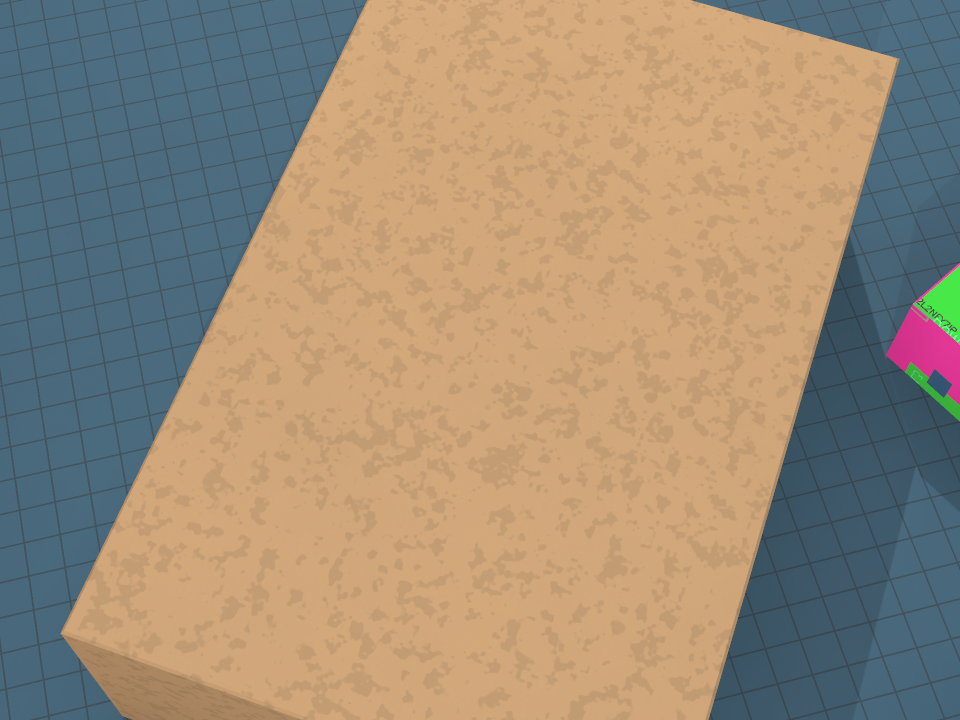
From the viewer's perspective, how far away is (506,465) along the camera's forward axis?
16.62 inches

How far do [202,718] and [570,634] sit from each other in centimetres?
10.7

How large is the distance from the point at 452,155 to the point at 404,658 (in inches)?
5.88

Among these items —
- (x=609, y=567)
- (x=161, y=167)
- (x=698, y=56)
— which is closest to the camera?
(x=609, y=567)

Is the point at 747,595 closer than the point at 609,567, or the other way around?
the point at 609,567

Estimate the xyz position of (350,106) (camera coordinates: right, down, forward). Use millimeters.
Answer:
(-38, -74, 473)

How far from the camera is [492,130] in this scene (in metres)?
0.469

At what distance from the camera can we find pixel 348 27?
1.937 feet

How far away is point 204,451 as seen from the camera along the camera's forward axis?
423 mm

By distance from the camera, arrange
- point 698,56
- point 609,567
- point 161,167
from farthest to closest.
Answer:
point 161,167 > point 698,56 > point 609,567

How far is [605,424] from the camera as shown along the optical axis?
428mm

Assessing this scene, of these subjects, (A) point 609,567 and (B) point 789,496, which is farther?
(B) point 789,496

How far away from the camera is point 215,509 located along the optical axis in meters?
0.416

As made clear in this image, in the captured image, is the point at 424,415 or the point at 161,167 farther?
the point at 161,167

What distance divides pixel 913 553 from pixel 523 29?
0.662 feet

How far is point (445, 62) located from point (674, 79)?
0.224 feet

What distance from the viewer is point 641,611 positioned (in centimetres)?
40.5

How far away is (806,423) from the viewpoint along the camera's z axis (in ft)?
1.708

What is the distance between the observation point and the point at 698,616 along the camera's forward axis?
0.404 meters

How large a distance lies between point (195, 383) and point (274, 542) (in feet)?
0.167

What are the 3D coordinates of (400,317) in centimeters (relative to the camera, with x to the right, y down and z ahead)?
(-2.2, -1.2, 44.1)

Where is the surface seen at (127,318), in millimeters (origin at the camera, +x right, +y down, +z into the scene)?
(-117, -14, 535)

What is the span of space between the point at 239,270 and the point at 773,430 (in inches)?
6.01
